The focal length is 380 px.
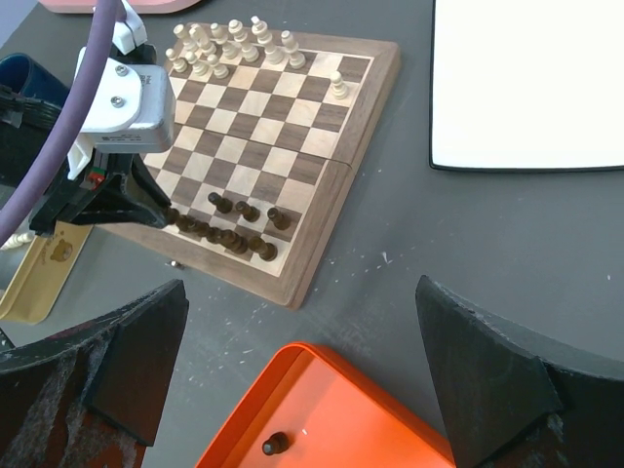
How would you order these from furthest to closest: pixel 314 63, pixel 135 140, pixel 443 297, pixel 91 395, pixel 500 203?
pixel 314 63
pixel 500 203
pixel 135 140
pixel 443 297
pixel 91 395

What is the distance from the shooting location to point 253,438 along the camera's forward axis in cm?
32.8

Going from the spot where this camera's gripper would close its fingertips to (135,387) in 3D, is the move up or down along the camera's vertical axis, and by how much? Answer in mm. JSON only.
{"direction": "down", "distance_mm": 21}

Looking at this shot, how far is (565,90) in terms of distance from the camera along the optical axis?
0.328 meters

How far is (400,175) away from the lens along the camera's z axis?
366 millimetres

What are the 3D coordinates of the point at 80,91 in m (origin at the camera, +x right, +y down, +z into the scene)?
(-0.079, -0.050, 0.129)

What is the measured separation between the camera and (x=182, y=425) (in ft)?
1.160

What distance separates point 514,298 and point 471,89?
19.4 centimetres

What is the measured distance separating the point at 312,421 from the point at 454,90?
1.066 ft

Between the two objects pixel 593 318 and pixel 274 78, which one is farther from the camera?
pixel 274 78

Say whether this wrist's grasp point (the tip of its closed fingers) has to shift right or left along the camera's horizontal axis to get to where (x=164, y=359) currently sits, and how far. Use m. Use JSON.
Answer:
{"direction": "left", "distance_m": 0.045}

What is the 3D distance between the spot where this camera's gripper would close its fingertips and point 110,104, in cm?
13.2

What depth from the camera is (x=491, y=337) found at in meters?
0.092

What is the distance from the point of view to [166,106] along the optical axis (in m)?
0.197

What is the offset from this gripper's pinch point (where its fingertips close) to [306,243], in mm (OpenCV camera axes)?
(-1, -15, 196)

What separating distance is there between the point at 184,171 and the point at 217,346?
0.190m

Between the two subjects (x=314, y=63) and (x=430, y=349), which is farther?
(x=314, y=63)

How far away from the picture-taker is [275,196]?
14.59 inches

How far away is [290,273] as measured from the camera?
1.120 feet

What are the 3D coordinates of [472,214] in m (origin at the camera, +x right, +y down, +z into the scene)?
(0.141, -0.020, 0.334)

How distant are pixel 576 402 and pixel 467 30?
0.403m

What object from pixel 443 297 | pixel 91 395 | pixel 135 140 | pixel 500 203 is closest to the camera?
pixel 91 395

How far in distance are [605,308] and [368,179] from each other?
0.716ft

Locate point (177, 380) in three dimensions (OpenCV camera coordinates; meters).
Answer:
(-0.130, 0.139, 0.369)

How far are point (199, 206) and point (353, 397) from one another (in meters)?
0.237

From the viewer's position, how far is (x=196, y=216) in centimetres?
39.2
